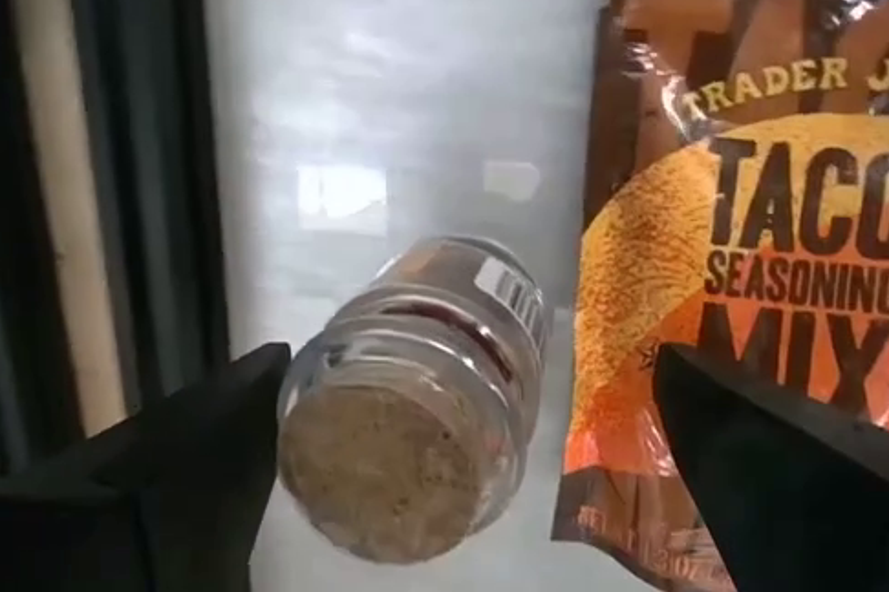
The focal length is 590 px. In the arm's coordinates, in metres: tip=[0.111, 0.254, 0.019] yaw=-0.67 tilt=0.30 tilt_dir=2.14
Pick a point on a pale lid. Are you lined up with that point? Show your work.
Pale lid: pixel (408, 421)
Going straight down, the gripper lands at: (481, 373)
Error right in the picture ≈ -0.004 m
Error up in the picture ≈ 0.006 m (measured parallel to the ground, though from here the point appears below the landing spot)
Picture right, in the arm's axes = (cos(yaw), sin(yaw)) = (cos(-0.67), sin(-0.67)) = (0.784, -0.621)
Picture up, in the arm's axes = (-sin(yaw), cos(yaw)) = (0.621, 0.784)
Move = error right · picture right + error up · picture up = -0.004 · (0.784, -0.621) + 0.006 · (0.621, 0.784) = (0.001, 0.007) m
Goal = tip + move = (0.111, 0.254) + (0.001, 0.007) = (0.112, 0.261) m
Length of the move = √(0.001² + 0.007²) = 0.007 m
Lined up (within 0.02 m)? 0.007 < 0.02, so yes
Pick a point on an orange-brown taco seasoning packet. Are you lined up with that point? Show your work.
Orange-brown taco seasoning packet: pixel (789, 265)
Going straight down, the gripper lands at: (481, 373)
Error right in the picture ≈ 0.054 m
Error up in the picture ≈ 0.019 m
Picture right, in the arm's axes = (cos(yaw), sin(yaw)) = (cos(-0.67), sin(-0.67)) = (0.784, -0.621)
Picture up, in the arm's axes = (-sin(yaw), cos(yaw)) = (0.621, 0.784)
Move = error right · picture right + error up · picture up = 0.054 · (0.784, -0.621) + 0.019 · (0.621, 0.784) = (0.054, -0.019) m
Goal = tip + move = (0.111, 0.254) + (0.054, -0.019) = (0.165, 0.235) m
Length of the move = √(0.054² + (-0.019)²) = 0.057 m
Lined up (within 0.02 m)? 0.057 ≥ 0.02, so no
